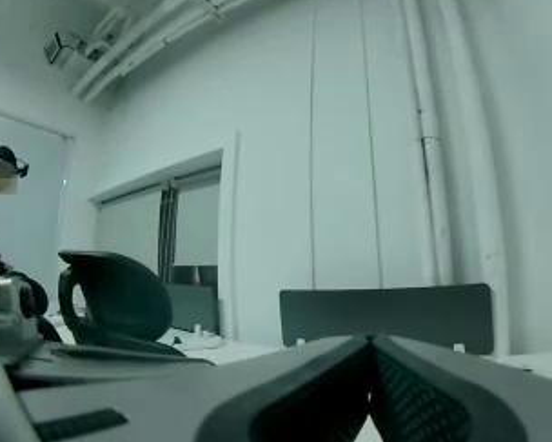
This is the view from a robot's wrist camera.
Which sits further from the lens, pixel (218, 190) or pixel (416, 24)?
pixel (218, 190)

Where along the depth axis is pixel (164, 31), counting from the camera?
about 1.88 meters

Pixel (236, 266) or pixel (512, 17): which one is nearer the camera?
pixel (512, 17)

